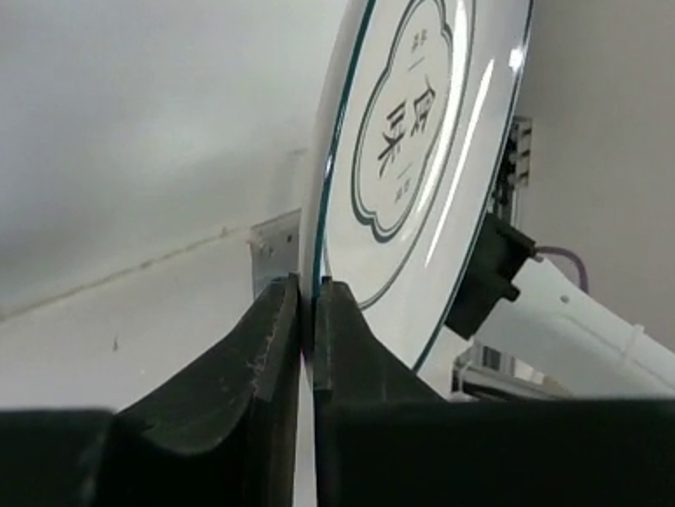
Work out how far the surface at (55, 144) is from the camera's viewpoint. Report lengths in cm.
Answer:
35.9 centimeters
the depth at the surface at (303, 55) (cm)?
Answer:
50.8 centimeters
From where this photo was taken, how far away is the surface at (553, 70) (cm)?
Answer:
88.4 centimeters
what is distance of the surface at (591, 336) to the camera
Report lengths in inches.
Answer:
18.2 inches
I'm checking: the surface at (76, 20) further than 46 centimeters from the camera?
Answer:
No
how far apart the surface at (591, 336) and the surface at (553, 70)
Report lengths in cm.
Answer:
52.8 centimeters
